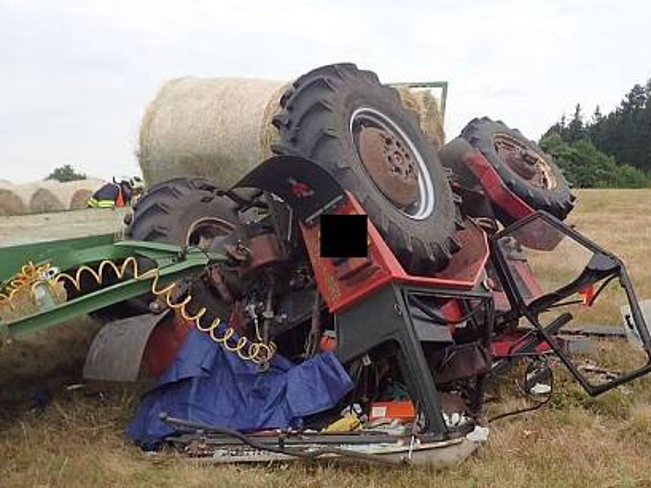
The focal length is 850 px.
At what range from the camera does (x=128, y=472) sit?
3638 mm

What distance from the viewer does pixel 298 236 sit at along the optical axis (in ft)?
14.2

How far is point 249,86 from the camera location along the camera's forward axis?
7054 millimetres

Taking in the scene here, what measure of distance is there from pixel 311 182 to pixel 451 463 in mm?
1420

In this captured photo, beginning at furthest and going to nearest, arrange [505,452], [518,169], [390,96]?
[518,169], [390,96], [505,452]

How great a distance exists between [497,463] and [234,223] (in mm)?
2234

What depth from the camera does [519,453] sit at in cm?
382

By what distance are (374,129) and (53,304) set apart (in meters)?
1.94

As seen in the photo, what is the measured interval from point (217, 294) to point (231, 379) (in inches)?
22.5

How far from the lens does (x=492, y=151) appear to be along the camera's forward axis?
6216mm

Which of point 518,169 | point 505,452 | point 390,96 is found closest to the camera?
point 505,452

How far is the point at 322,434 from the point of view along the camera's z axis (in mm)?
3766

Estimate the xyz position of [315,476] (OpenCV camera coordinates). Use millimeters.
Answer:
(-37, 967, 3553)

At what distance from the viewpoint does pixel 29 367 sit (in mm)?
5746

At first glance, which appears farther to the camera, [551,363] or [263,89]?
[263,89]

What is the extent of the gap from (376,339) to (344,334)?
18 centimetres

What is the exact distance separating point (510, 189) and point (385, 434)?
276 cm

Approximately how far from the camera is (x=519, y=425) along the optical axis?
13.9 feet

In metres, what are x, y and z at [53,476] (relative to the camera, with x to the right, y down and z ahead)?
(-1.12, 0.96, 3.63)

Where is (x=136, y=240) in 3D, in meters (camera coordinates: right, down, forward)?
(-1.02, -0.02, 4.71)

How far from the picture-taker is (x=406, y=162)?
4708 millimetres

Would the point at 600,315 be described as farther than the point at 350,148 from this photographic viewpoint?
Yes

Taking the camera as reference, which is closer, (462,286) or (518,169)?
(462,286)
